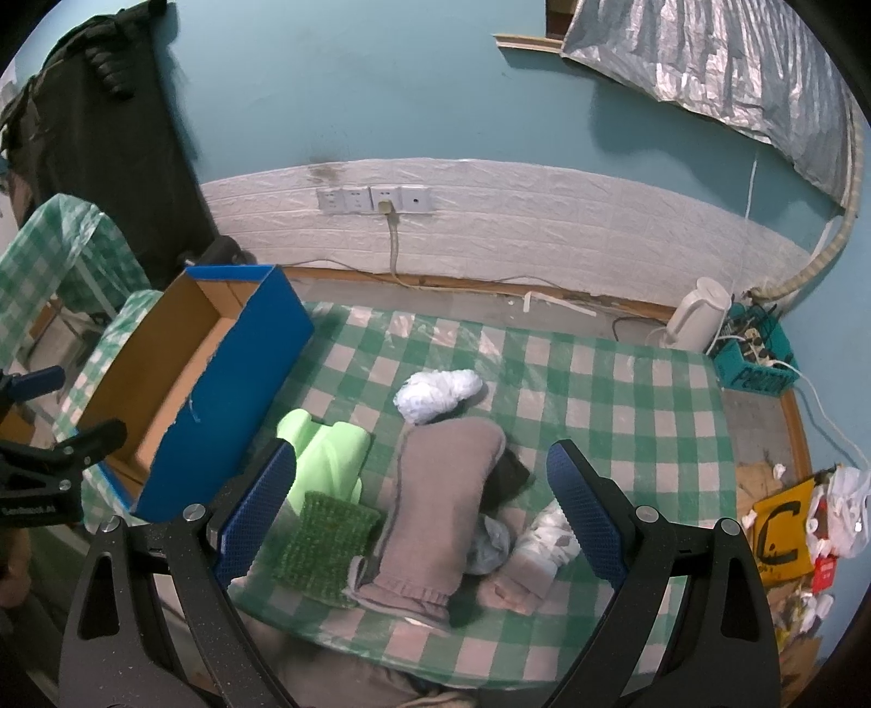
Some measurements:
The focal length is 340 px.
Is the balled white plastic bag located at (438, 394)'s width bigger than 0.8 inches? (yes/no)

yes

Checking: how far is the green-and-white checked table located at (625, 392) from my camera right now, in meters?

0.357

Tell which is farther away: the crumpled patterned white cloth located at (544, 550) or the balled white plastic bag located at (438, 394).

balled white plastic bag

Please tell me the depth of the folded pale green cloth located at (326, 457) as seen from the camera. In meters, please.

0.318

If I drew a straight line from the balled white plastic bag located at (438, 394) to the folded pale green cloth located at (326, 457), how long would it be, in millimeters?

131

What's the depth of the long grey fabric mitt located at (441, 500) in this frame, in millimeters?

248

